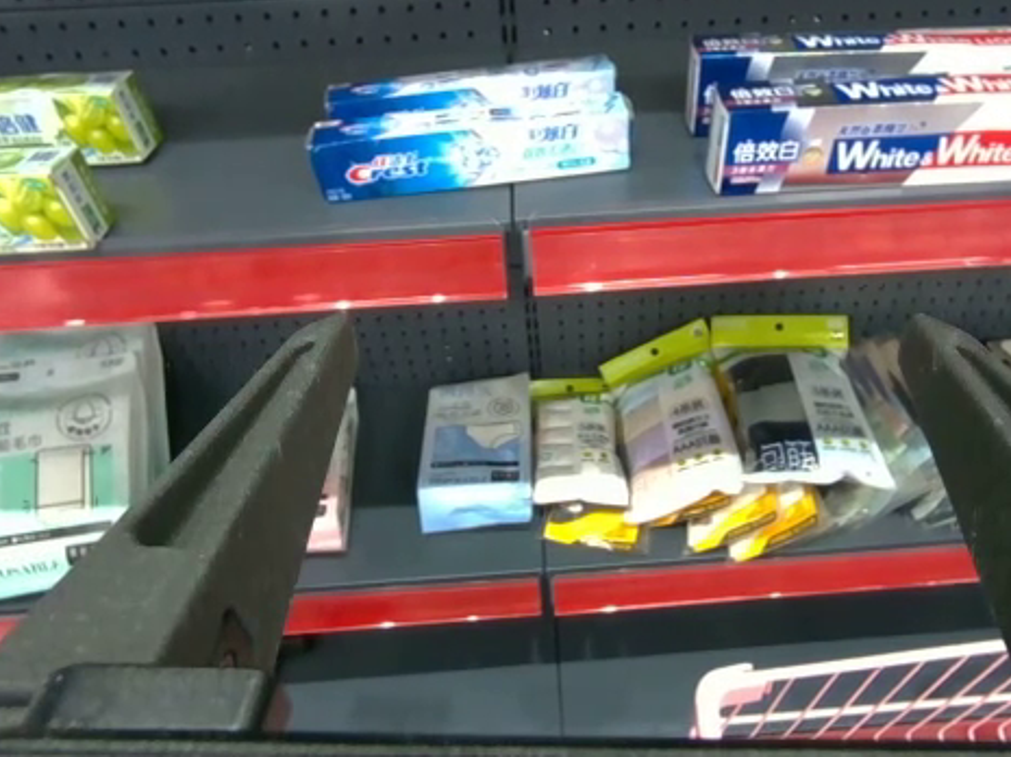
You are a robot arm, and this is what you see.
<question>For a two-finger grasp, how wide is the blue box seen at 394,155? Use m. Number only.</question>
<answer>0.046</answer>
<question>How big is the blue box seen at 394,155 along its longest side? Use m. Number only.</question>
<answer>0.195</answer>
